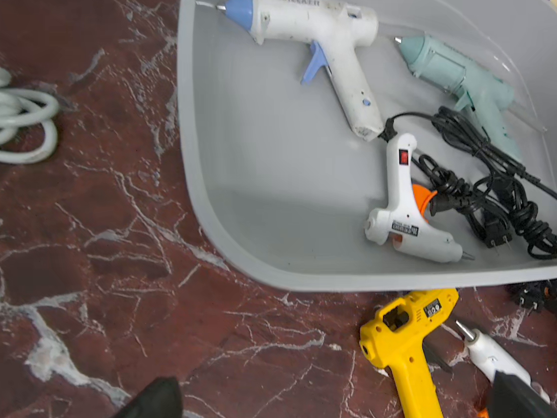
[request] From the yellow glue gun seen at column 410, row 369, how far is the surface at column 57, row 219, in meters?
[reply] 0.295 meters
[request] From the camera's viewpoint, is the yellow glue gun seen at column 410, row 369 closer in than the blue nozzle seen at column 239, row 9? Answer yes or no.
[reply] Yes
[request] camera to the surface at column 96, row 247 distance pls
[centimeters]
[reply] 27.3 centimeters
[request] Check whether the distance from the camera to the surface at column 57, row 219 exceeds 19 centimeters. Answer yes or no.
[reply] Yes
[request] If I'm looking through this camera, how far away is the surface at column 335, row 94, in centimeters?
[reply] 35.3 centimeters
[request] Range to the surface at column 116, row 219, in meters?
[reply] 0.281 meters
